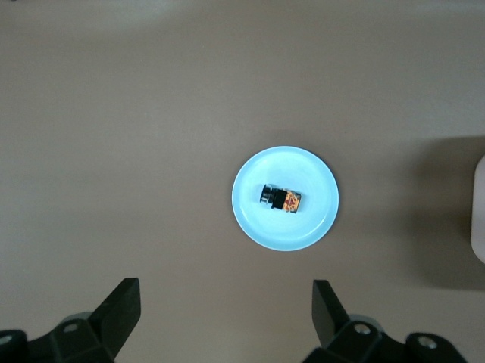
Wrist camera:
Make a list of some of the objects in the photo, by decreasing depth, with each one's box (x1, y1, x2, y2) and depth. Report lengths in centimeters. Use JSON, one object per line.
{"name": "light blue plate", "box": [232, 146, 339, 251], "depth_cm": 51.5}
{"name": "small black bottle", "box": [260, 185, 301, 213], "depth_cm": 50.0}

